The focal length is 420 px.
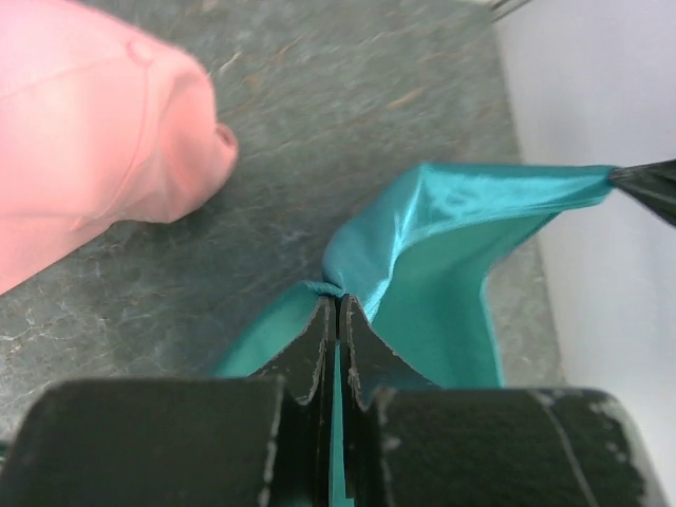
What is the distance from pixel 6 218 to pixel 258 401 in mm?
315

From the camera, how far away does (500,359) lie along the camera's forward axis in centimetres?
62.3

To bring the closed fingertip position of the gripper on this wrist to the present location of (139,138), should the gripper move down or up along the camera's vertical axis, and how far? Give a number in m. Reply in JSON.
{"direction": "up", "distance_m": 0.092}

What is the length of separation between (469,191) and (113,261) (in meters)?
0.302

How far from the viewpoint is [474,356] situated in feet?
1.665

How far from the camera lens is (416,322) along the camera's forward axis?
0.477m

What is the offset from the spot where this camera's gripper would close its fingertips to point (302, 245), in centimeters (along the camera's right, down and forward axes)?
(-4.2, -2.9, 29.0)

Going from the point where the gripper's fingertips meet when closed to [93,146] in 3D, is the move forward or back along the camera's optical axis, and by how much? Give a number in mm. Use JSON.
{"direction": "forward", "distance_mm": 98}

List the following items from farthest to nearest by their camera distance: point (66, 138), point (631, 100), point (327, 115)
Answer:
point (631, 100)
point (327, 115)
point (66, 138)

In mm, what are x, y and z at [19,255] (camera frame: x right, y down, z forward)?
(-229, 0, 289)

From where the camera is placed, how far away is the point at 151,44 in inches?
10.82

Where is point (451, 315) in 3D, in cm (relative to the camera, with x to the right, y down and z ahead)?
(13.0, 7.2, 49.9)

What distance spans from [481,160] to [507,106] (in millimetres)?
133

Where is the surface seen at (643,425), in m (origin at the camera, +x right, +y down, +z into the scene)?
(0.507, 0.287, 0.692)

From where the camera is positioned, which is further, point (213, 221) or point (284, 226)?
point (284, 226)

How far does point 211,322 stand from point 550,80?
0.656m

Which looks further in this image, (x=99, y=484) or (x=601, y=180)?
(x=601, y=180)

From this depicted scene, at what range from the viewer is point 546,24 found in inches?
26.19

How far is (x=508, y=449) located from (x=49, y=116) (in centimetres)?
29.0

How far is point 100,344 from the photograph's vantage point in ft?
1.068

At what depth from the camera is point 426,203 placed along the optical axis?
0.328m

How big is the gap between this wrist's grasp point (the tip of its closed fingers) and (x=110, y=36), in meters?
0.234

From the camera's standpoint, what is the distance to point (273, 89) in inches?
17.01

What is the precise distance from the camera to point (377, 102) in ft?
1.697

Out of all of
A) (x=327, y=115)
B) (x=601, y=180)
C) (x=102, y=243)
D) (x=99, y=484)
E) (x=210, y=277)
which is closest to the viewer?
(x=99, y=484)

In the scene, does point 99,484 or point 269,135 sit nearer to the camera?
point 99,484

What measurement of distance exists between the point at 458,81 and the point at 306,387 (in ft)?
2.092
